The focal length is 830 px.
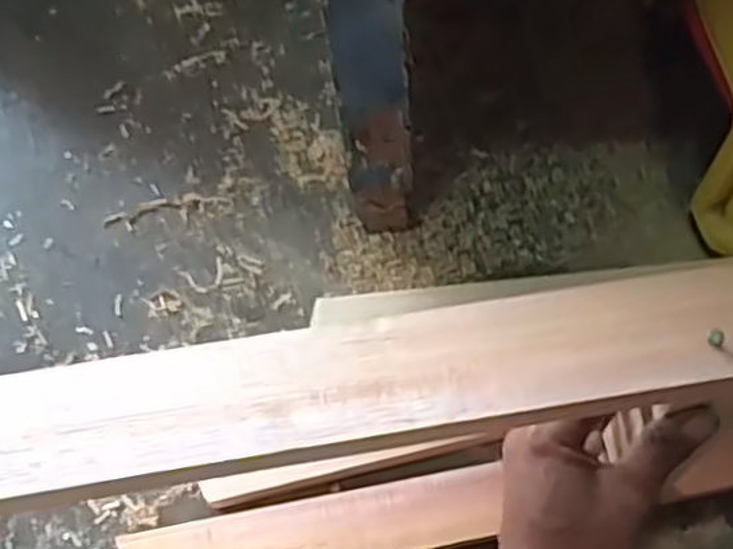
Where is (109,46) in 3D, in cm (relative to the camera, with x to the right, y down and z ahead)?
(-23.6, -20.9, 84.5)

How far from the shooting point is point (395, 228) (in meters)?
0.735

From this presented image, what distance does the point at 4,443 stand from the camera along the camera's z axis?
36.2 centimetres

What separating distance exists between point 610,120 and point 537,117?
0.219 feet

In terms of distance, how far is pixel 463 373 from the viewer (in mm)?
364

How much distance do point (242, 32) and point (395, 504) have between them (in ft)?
1.593

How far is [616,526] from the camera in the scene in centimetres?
38.5

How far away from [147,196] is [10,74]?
0.186 meters

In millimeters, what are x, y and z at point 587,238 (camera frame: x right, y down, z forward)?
(195, -30, 721)

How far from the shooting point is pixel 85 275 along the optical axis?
2.405 feet

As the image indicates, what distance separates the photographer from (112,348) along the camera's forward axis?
2.296 ft

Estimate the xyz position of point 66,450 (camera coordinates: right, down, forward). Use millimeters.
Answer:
(-125, 76, 361)

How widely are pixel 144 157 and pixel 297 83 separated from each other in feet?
0.508

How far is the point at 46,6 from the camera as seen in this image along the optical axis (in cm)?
86.3

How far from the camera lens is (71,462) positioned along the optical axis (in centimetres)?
35.8

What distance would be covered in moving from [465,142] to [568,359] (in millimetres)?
438

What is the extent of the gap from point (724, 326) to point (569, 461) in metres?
0.099

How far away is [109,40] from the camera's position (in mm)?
848
